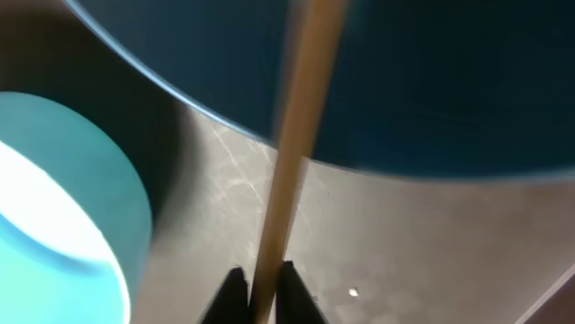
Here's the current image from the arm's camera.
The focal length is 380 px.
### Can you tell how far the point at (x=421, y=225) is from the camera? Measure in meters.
Around 0.150 m.

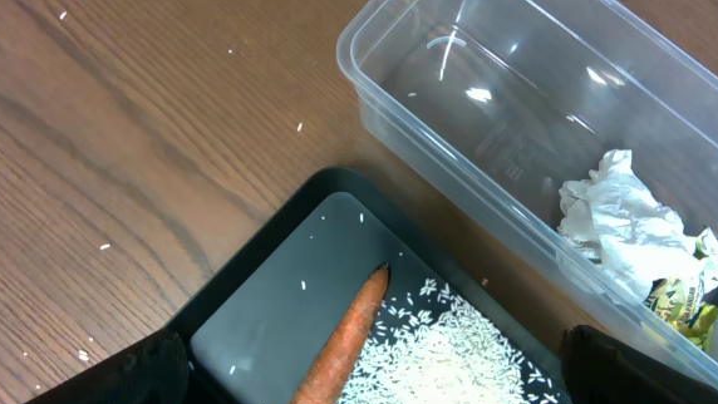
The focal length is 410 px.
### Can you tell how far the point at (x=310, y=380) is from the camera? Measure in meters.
Around 0.265 m.

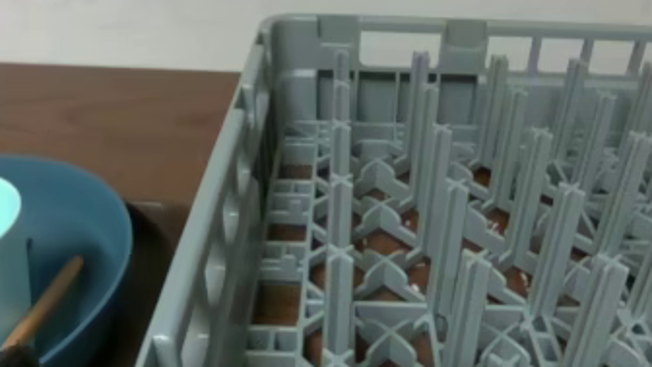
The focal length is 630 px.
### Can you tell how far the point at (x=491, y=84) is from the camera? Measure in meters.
Around 0.458 m.

